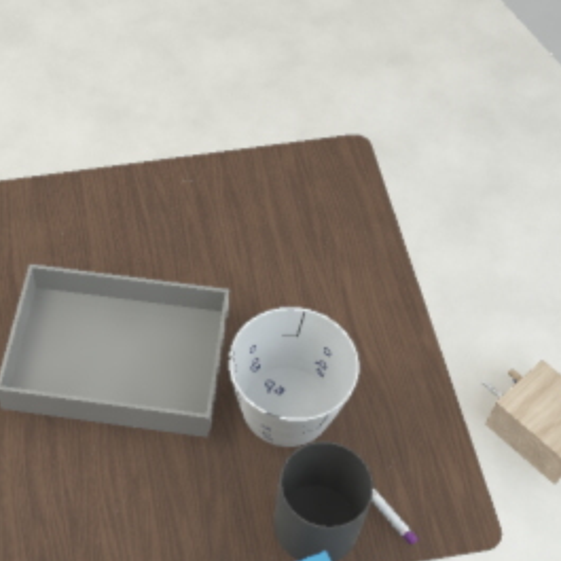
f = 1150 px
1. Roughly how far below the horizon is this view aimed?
56 degrees
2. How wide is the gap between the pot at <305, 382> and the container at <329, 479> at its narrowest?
22 millimetres
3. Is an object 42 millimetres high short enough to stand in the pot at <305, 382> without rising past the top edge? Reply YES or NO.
YES
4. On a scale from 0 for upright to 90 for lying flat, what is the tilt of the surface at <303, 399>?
90 degrees
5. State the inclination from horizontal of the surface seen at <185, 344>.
0 degrees
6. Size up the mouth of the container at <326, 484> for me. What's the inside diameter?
70 millimetres
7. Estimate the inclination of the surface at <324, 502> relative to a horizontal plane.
1 degree
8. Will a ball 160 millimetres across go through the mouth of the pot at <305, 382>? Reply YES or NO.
NO
